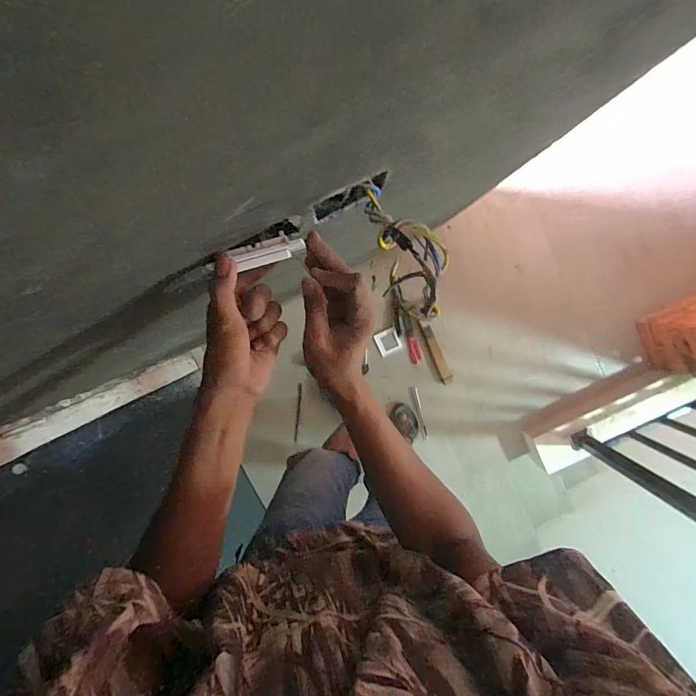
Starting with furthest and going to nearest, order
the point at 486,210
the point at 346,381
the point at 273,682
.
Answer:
the point at 486,210 → the point at 346,381 → the point at 273,682

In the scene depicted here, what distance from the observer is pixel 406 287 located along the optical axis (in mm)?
1373

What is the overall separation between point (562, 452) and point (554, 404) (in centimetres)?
18.0

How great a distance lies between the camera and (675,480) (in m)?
1.008

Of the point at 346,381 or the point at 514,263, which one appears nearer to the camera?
the point at 346,381

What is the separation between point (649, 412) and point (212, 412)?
4.821 feet

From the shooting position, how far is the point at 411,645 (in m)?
0.307

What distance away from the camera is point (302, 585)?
0.417 m

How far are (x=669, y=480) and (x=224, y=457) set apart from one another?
1.143 metres

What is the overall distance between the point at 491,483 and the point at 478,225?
926 millimetres

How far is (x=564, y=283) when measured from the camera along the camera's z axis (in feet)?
4.618

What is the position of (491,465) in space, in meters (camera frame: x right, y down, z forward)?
(0.527, 0.432, 1.477)

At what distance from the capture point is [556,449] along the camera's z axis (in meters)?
1.360

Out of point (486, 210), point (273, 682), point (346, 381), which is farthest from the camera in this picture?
point (486, 210)

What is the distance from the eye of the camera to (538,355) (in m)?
1.472

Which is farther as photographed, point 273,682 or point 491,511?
point 491,511

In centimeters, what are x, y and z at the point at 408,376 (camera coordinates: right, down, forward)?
(21.7, 10.2, 144.2)

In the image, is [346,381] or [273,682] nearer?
[273,682]

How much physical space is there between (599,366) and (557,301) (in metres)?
0.276

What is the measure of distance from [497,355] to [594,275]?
0.413 meters

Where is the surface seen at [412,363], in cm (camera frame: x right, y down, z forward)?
(22.9, 5.6, 144.0)

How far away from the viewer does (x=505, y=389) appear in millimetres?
1495

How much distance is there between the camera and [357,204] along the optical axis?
402mm
